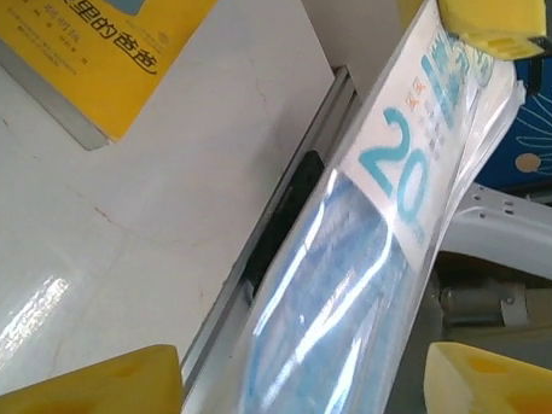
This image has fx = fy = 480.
[request] From the camera, how far is point (5, 121), in centimetres? A rough figure will do.
[reply] 26 centimetres
[request] Please tell me the depth of point (335, 60) as seen from the camera. Give it in centimetres. A rough figure will do.
[reply] 71 centimetres
[request] i need the depth for point (486, 92)
Give it in centimetres. A rough figure will do.
[reply] 18 centimetres
[request] Let me know the depth of point (269, 23). Give it in centimetres. A rough figure will do.
[reply] 52 centimetres
